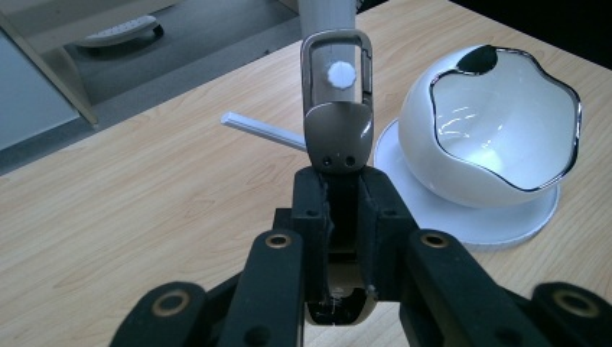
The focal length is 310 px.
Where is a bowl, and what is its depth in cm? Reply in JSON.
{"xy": [491, 113], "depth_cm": 28.8}
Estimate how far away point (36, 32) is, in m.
1.052
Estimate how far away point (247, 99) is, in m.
0.404
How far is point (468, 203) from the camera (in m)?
0.236
